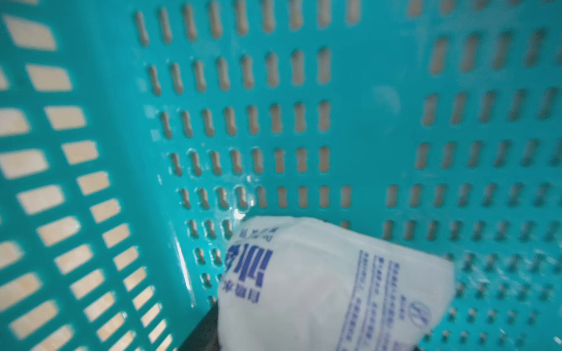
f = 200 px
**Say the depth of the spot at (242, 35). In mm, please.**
It's 71 mm away.

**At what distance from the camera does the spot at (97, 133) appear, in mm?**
The camera is 80 mm from the spot at (97, 133).

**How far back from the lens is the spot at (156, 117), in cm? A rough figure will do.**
The depth is 8 cm.

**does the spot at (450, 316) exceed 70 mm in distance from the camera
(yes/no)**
yes

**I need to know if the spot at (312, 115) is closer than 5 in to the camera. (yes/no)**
yes

